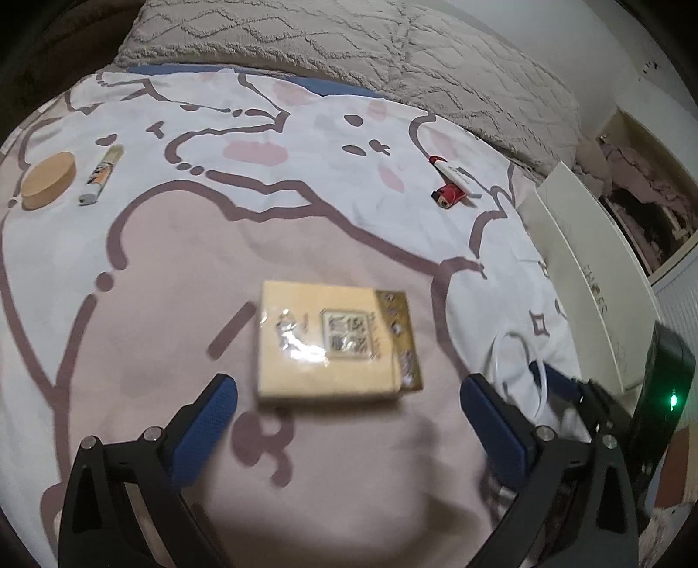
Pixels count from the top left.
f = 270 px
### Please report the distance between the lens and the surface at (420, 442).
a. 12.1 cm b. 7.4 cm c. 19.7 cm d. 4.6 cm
a.

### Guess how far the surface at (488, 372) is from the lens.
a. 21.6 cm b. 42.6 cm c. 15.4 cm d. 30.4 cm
c.

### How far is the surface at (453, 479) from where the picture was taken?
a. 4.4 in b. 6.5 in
a.

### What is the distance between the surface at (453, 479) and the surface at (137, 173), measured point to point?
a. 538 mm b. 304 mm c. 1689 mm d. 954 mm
b.

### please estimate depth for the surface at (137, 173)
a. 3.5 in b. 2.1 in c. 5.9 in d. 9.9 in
c.

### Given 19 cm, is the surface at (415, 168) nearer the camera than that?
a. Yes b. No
b.

